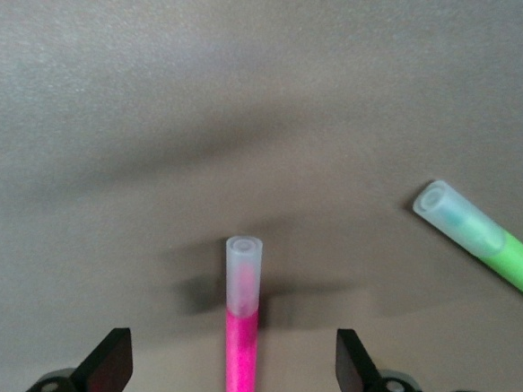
Query: what sideways move puts the gripper in line with the green marker near (x=439, y=204)?
Result: 8.1 cm right.
Query: Vertical offset of the pink marker near (x=244, y=248) w.r.t. gripper axis, tool frame.
Result: 5.1 cm up.
Query: What's the lateral misalignment of the pink marker near (x=244, y=248) relative to the jaws?
Result: 0.6 cm right.
Query: distance camera the pink marker near (x=244, y=248)
Result: 14.9 cm.
